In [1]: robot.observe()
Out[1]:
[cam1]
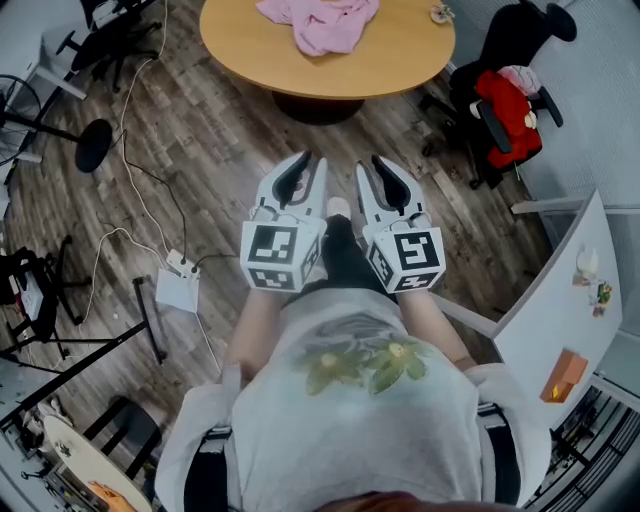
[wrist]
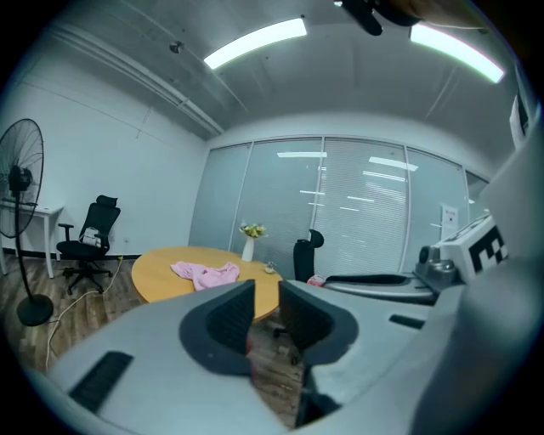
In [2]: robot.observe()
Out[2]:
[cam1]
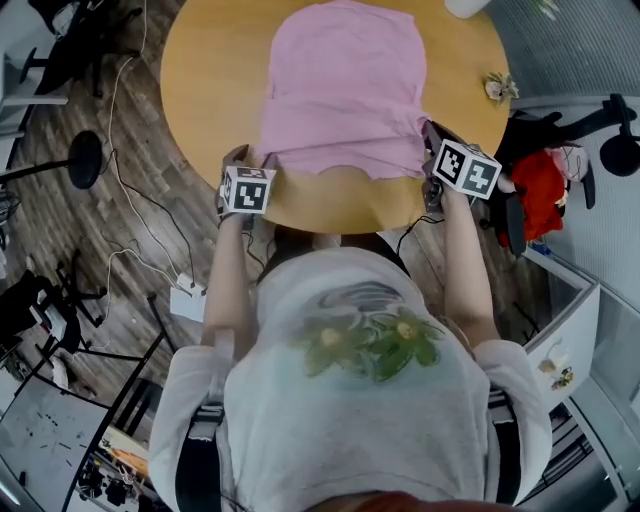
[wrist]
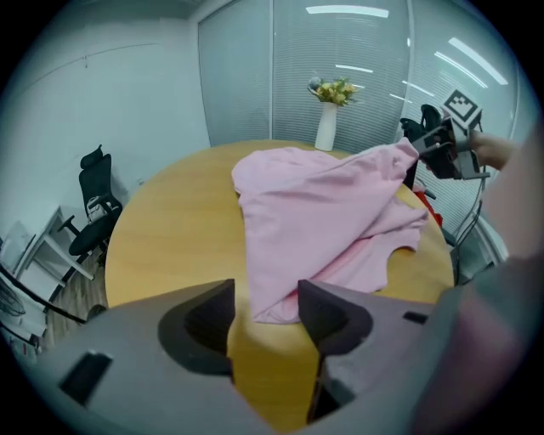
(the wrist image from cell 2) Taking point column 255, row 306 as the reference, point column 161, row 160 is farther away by 1.20 meters.
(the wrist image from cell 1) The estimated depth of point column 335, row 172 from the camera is 1.37 meters.
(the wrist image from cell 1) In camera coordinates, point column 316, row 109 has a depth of 1.56 meters.
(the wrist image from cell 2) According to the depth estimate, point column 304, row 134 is 1.01 meters from the camera.
